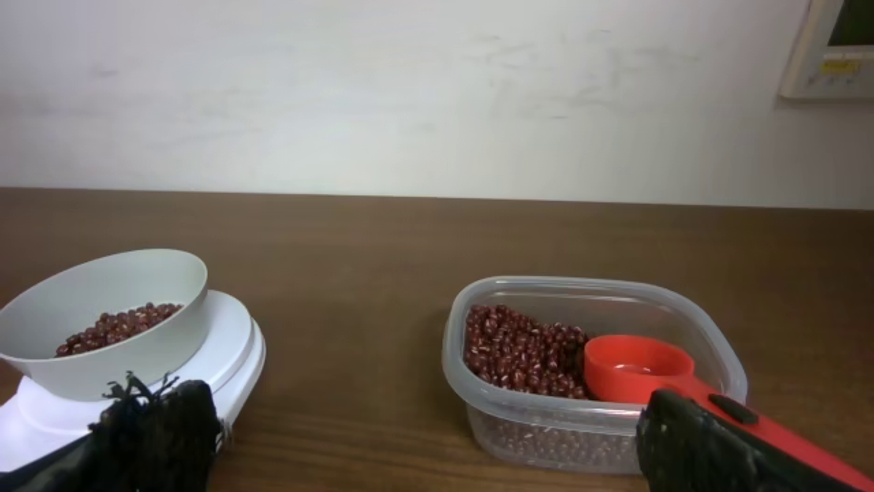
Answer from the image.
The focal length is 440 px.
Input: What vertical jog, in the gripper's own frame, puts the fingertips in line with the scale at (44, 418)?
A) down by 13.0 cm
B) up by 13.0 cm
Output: A
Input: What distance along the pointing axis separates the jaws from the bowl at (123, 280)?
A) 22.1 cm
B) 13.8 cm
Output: A
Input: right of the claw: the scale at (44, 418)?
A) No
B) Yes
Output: A
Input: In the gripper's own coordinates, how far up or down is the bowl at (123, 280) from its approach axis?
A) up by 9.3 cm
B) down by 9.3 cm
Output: B
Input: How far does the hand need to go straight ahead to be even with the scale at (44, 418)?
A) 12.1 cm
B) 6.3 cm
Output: A
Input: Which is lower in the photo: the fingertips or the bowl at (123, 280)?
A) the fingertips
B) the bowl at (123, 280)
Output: A
